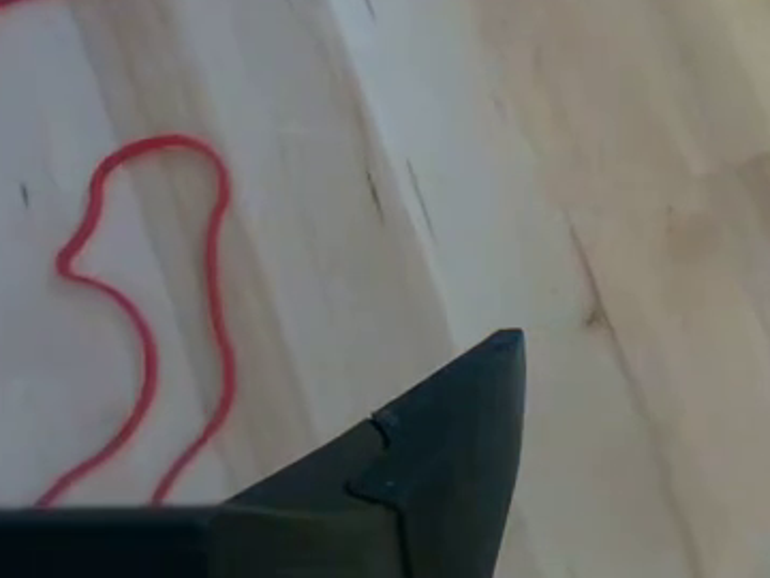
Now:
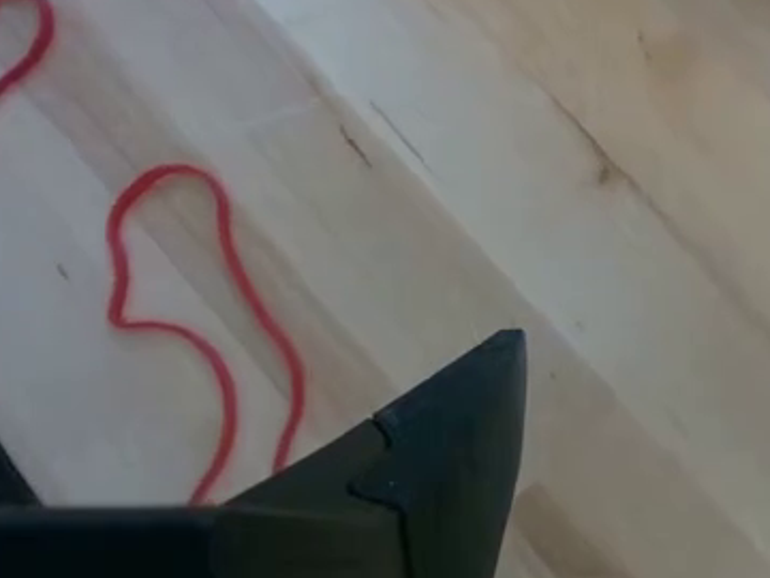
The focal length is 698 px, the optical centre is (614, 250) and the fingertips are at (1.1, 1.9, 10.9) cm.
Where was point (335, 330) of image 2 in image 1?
[283, 360]
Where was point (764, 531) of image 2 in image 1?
out of view
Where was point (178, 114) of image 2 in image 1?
[215, 91]
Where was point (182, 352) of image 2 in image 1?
[116, 323]
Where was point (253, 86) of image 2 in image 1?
[300, 96]
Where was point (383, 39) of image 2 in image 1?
[440, 106]
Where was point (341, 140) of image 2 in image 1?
[363, 179]
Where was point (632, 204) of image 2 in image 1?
[606, 353]
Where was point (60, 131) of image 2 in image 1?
[88, 57]
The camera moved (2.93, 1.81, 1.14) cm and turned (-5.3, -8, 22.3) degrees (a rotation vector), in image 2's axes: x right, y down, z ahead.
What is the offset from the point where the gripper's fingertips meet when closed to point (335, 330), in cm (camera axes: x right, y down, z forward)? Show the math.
Match in image 1: (283, 360)
Lens distortion: small
With the camera's turn undone = (283, 360) rotated by (5.3, 8, -22.3) degrees = (447, 384)
Shift in x = 447 - 335 = 112 px
Pixels from centre = 447 - 614 = -167 px
Depth = (focal length × move right - pixels from centre × move ahead) / shift = (698 × 2.93 - (-167) × 1.14) / 112 = (2045.14 - (-190.38)) / 112 = 2235.52 / 112 = 20.0 cm
Right of the camera = (x - centre x) × depth / focal length = (335 - 614) × 20.0 / 698 = -8.0 cm
Down from the camera = (y - centre y) × depth / focal length = (330 - 250) × 20.0 / 698 = 2.3 cm
From the fingertips = (right, down, depth) - fingertips = (-8.0, 2.3, 20.0) - (1.1, 1.9, 10.9) = (-9.1, 0.4, 9.1) cm
Would the fingertips close on that exact spot? no
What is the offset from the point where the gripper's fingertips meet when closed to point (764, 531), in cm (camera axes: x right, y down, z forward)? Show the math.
Match in image 1: out of view, so can't triangulate
Depth by eye ≈ 18.0 cm
Right of the camera = (x - centre x) × depth / focal length = (764 - 614) × 18.0 / 698 = 3.9 cm
Down from the camera = (y - centre y) × depth / focal length = (531 - 250) × 18.0 / 698 = 7.2 cm
From the fingertips = (right, down, depth) - fingertips = (3.9, 7.2, 18.0) - (1.1, 1.9, 10.9) = (2.8, 5.3, 7.1) cm
Would the fingertips close on that exact spot? no
